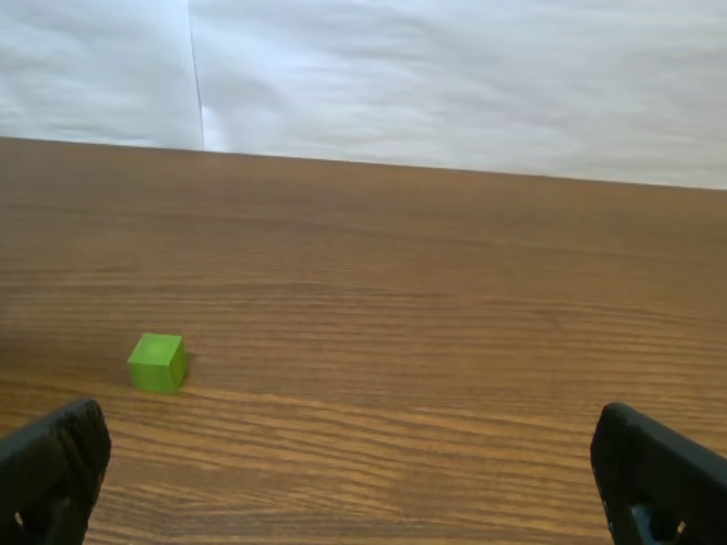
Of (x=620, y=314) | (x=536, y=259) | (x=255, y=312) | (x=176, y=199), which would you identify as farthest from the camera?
(x=176, y=199)

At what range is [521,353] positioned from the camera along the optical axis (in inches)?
14.63

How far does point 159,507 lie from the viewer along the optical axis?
9.87 inches

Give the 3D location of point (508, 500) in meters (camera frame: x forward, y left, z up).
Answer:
(0.272, -0.079, -0.125)

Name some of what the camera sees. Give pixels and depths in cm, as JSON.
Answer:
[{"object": "green cube", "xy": [156, 364], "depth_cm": 30.5}, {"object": "white wall", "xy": [502, 84], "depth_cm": 58.4}]

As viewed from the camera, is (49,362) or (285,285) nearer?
(49,362)

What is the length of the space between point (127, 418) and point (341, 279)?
0.667 ft

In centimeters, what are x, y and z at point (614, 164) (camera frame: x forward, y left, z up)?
(63.4, -31.5, 13.6)

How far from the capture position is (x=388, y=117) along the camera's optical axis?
611 millimetres

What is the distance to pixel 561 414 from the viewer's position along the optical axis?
0.326 meters

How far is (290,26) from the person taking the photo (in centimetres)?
55.6

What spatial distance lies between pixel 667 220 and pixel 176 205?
543mm

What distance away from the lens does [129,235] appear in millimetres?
468

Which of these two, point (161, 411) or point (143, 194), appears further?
point (143, 194)

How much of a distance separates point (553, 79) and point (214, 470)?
1.781 feet

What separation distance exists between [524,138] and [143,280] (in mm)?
470

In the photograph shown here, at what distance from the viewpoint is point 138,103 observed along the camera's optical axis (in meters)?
0.615

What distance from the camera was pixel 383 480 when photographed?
27.6 centimetres
